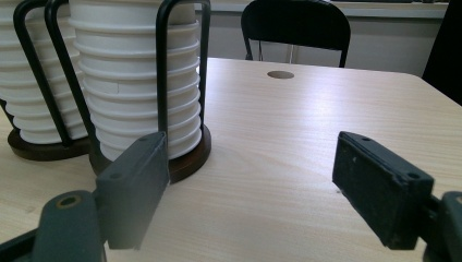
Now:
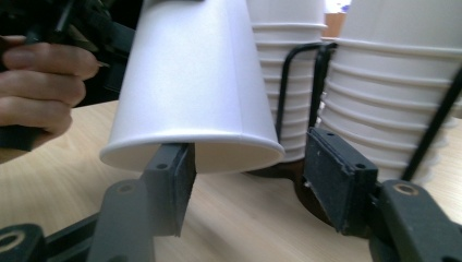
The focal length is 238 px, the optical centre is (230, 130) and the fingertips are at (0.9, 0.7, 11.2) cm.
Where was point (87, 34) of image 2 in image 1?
out of view
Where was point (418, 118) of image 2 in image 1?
[148, 66]
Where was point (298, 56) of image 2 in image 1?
[29, 14]
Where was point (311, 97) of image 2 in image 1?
[60, 62]
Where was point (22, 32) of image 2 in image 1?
out of view
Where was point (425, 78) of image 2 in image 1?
[136, 25]
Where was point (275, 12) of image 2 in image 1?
out of view
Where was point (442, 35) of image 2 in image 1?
out of view
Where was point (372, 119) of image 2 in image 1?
[114, 75]
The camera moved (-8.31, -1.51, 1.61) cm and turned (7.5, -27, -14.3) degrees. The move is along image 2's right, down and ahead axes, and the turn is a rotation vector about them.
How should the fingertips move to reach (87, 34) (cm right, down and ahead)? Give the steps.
In image 1: out of view, so can't triangulate
Depth by eye ≈ 16.3 cm
Right of the camera ≈ -9.9 cm
Down from the camera ≈ -6.7 cm
From the fingertips = (right, down, depth) - fingertips = (-9.9, -6.7, 16.3) - (0.9, 0.7, 11.2) = (-10.8, -7.4, 5.1) cm
Between the fingers? no
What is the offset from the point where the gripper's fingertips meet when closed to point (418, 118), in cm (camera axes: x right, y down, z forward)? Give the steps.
In image 1: (148, 66)
Lens distortion: small
Corrected for the turn = (148, 66) rotated by (-7.5, 27, 14.3) degrees = (276, 97)
Shift in x = 276 - 418 = -142 px
Pixels from centre = 276 - 230 = 46 px
Depth = (focal length · move right - pixels from centre · move ahead) / shift = (238 · (-8.31) - 46 · 1.61) / (-142) = (-1977.78 - 74.06) / (-142) = -2051.84 / (-142) = 14.4 cm
Right of the camera = (x - centre x) · depth / focal length = (418 - 230) · 14.4 / 238 = 11.4 cm
Down from the camera = (y - centre y) · depth / focal length = (118 - 130) · 14.4 / 238 = -0.7 cm
From the fingertips = (right, down, depth) - fingertips = (11.4, -0.7, 14.4) - (0.9, 0.7, 11.2) = (10.5, -1.4, 3.2) cm
Between the fingers? no
